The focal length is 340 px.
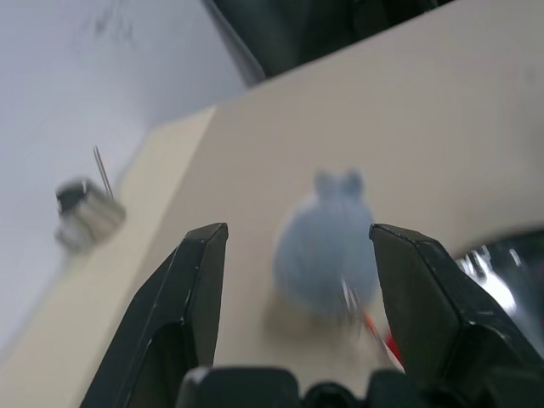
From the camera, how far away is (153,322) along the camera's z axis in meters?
0.06

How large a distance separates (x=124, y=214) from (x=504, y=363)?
69.3 centimetres

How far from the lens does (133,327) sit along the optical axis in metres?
0.06

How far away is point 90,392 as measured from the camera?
0.06m

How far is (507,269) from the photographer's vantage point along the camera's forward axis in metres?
0.23

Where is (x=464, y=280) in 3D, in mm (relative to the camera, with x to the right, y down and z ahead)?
(39, 16, 67)

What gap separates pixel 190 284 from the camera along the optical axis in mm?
66

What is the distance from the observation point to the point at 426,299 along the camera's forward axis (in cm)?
6.9

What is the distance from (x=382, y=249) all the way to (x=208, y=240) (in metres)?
0.05

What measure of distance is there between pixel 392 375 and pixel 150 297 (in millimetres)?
46

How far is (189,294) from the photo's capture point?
0.06 m

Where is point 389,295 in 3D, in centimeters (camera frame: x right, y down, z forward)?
(3.2, 2.5, 9.1)

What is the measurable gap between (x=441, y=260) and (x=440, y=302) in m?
0.01

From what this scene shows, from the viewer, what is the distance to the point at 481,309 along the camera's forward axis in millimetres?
62

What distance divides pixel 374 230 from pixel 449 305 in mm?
40

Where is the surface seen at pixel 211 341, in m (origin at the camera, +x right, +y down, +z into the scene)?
(-0.013, 0.030, 0.074)

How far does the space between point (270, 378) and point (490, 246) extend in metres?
0.25

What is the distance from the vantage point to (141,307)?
2.49 inches
